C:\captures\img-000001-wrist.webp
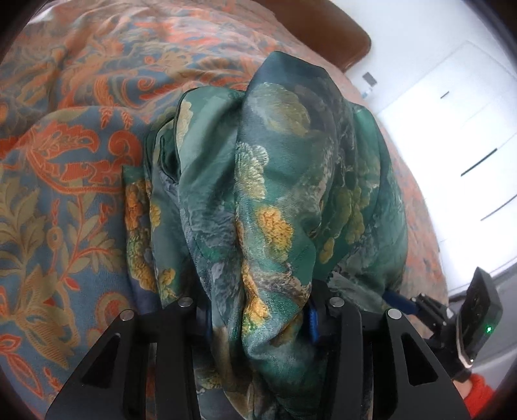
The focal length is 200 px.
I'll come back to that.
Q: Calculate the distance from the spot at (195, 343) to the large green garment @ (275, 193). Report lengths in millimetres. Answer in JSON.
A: {"estimate_mm": 67}
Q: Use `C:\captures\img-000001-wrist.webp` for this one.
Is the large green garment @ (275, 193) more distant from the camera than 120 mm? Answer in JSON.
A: {"estimate": false}
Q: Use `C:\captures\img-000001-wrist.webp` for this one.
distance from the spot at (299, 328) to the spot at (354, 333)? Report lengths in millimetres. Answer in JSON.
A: {"estimate_mm": 23}
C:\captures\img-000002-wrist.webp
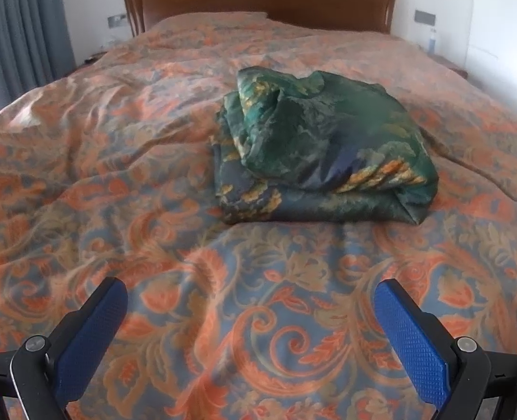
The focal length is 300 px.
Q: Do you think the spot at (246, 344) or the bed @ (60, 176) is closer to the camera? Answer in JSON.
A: {"estimate": "spot at (246, 344)"}
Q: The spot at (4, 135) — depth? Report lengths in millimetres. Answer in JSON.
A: {"estimate_mm": 392}
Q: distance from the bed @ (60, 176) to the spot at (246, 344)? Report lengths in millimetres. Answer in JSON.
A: {"estimate_mm": 401}
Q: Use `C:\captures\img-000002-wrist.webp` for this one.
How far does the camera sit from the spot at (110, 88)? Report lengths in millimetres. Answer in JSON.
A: {"estimate_mm": 748}
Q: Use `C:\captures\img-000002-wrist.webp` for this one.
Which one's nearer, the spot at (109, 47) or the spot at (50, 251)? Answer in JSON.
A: {"estimate": "spot at (50, 251)"}
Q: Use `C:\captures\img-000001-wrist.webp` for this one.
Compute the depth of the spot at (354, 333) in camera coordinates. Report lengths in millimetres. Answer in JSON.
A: {"estimate_mm": 56}
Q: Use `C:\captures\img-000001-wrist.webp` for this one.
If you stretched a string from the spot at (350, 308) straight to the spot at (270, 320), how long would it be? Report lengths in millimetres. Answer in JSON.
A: {"estimate_mm": 34}
